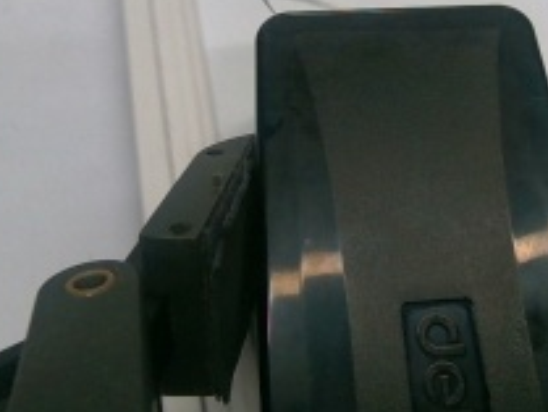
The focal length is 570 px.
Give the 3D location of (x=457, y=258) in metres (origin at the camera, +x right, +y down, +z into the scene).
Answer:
(0.026, 0.007, 0.078)

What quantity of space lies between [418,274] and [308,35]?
1.79 inches

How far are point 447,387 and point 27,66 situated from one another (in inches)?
5.03

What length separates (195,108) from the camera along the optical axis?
0.414ft

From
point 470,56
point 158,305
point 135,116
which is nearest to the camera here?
point 158,305

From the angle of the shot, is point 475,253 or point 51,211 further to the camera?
point 51,211

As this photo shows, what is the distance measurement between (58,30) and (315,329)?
11.5cm

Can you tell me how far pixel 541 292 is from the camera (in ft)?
0.246

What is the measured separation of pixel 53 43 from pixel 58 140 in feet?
0.096

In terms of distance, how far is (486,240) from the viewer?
0.258ft

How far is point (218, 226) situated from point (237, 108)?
6.1 cm

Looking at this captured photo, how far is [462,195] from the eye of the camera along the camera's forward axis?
0.268ft

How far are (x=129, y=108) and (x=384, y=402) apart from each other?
97 millimetres

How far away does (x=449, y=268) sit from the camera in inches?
3.04

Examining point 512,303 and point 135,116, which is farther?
point 135,116

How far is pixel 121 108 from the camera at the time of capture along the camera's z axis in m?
0.141

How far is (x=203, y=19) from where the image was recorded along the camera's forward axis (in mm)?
138

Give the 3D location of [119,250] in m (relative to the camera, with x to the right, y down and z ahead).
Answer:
(-0.032, 0.009, 0.127)

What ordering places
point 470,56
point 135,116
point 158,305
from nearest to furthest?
point 158,305, point 470,56, point 135,116

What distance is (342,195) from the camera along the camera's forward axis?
3.31 inches

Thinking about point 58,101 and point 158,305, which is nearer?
point 158,305

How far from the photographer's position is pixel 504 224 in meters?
0.079

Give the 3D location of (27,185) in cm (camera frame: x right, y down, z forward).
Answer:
(-5.5, -0.5, 13.6)
